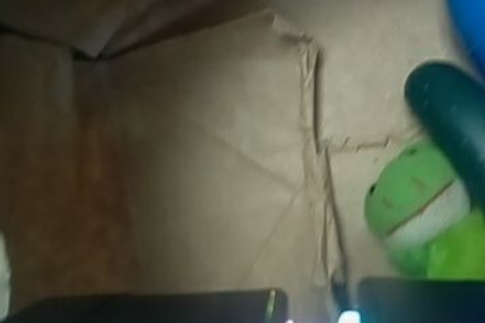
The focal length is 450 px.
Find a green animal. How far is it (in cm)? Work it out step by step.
Pixel: (428, 226)
Edge pixels: (402, 270), (471, 208)
Apparent size = sqrt((471 - 402)**2 + (270 - 208)**2) = 93 px
True size ~ 3.0 cm
Distance = focal length * true size / apparent size = 450 * 3.0 / 93 = 14.5 cm
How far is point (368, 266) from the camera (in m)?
0.170
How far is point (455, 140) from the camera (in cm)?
14.5
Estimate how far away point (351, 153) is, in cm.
17.4
